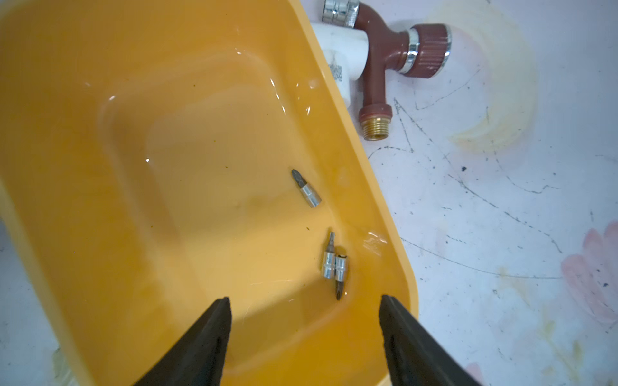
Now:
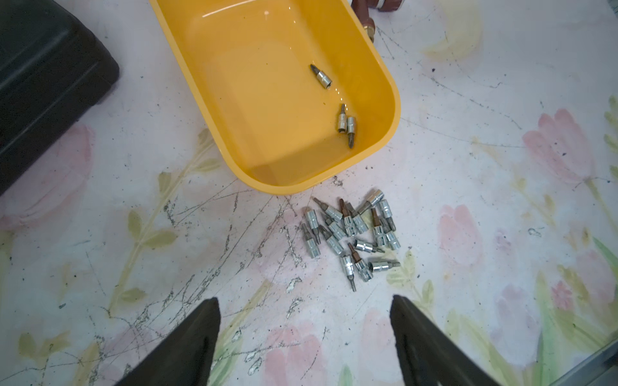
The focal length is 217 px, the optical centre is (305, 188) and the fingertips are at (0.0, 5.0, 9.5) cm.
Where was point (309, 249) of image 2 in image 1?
out of view
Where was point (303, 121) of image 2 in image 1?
[275, 260]
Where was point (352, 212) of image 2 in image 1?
out of view
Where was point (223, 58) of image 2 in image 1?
[158, 158]
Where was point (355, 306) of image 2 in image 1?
out of view
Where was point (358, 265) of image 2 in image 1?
out of view
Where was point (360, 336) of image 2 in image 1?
out of view
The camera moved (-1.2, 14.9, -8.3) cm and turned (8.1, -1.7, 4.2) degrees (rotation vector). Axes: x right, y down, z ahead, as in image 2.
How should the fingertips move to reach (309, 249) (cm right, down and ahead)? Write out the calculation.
Same point in image 1: out of view, so can't triangulate
Depth ≈ 21.8 cm
Right of the camera ≈ 0.4 cm
Down from the camera ≈ 5.8 cm
From the fingertips = (right, down, depth) − fingertips = (0.4, 5.8, 21.8) − (0.0, 5.0, 9.5) = (0.4, 0.8, 12.3) cm
Would the fingertips close on that exact spot? no
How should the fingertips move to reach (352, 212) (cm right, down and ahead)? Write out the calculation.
Same point in image 1: out of view, so can't triangulate
Depth ≈ 23.1 cm
Right of the camera ≈ 5.1 cm
Down from the camera ≈ 2.4 cm
From the fingertips = (right, down, depth) − fingertips = (5.1, 2.4, 23.1) − (0.0, 5.0, 9.5) = (5.1, -2.6, 13.6) cm
Would the fingertips close on that exact spot? no
